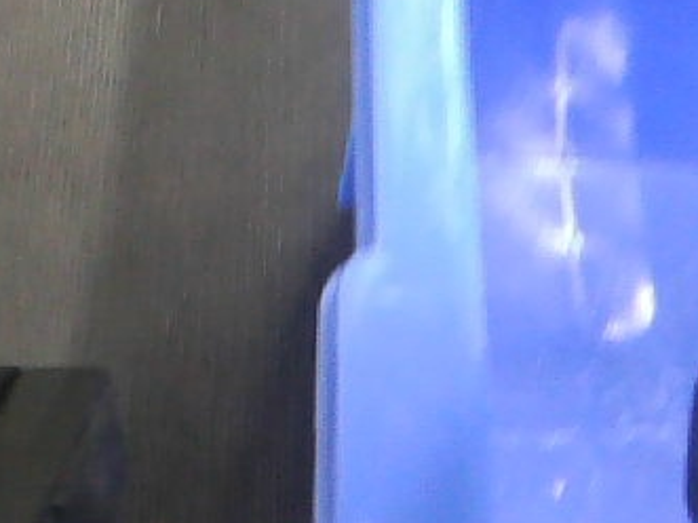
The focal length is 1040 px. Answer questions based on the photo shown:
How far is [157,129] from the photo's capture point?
350mm

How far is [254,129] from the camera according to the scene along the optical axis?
35.0cm

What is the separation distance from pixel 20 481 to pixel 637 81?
0.835ft

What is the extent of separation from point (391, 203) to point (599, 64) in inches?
6.09

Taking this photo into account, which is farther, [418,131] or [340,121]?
[340,121]

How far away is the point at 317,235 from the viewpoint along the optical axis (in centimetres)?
33.3

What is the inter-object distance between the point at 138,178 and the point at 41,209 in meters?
0.031

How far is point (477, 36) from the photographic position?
0.290 m

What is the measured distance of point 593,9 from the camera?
26.6cm

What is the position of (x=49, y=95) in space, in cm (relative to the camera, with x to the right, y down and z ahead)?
(-10.1, -5.6, 35.3)

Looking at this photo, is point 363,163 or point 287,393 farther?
point 287,393

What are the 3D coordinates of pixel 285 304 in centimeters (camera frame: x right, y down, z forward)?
(-2.0, 1.3, 32.6)

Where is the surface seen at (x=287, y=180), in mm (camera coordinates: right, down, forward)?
(-20, -26, 341)

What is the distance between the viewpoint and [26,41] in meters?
0.360

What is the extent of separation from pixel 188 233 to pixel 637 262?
0.148m

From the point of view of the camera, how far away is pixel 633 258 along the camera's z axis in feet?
1.141

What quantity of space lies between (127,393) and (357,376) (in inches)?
6.76

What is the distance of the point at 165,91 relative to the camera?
14.00 inches

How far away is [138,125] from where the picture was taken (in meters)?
0.350

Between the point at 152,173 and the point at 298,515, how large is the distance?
118mm
